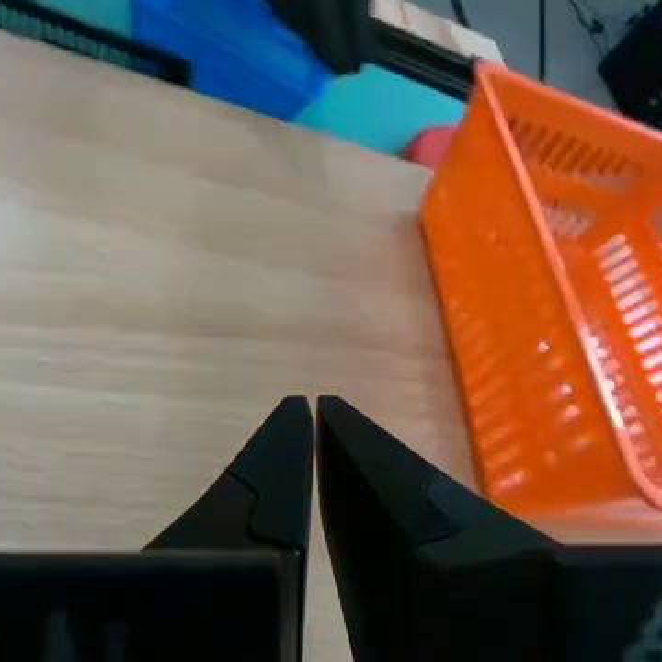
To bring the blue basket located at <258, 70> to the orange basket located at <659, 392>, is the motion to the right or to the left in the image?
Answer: right
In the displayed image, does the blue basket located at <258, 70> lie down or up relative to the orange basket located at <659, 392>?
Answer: up
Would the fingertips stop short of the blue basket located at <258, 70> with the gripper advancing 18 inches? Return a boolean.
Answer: false
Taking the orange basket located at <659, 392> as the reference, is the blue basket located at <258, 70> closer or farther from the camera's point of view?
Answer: farther
